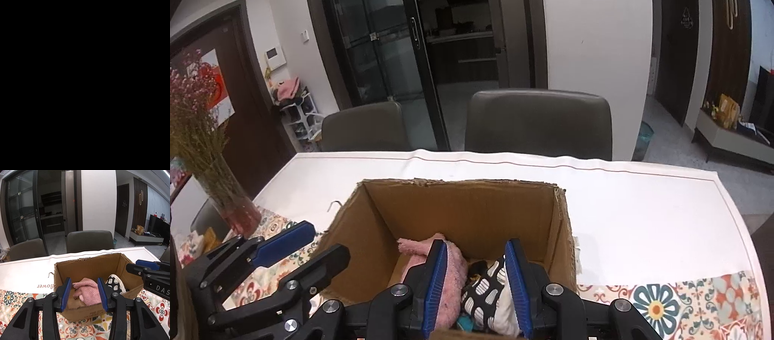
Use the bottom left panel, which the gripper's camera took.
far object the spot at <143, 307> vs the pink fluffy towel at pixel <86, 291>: pink fluffy towel at pixel <86, 291>
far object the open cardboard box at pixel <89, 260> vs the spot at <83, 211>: spot at <83, 211>
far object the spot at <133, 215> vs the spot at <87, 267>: spot at <133, 215>
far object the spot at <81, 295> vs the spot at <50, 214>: spot at <50, 214>
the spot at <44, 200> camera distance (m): 2.410
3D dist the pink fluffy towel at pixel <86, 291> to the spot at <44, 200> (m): 3.619
